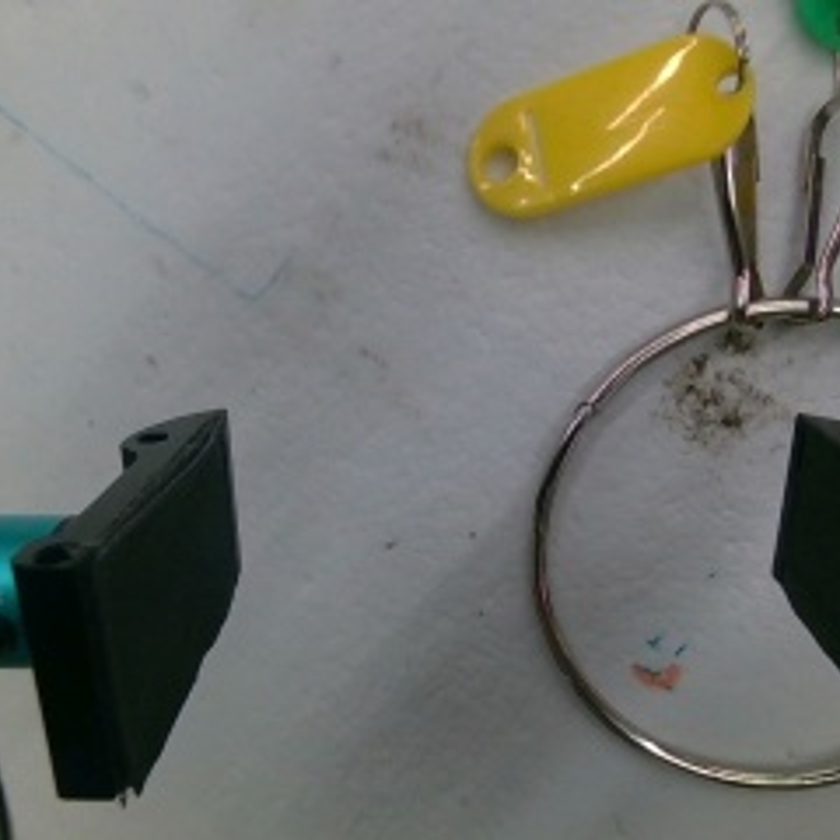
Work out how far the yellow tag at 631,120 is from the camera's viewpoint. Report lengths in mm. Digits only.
127
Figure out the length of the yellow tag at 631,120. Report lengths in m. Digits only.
0.048
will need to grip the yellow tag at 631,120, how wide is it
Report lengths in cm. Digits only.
2.1
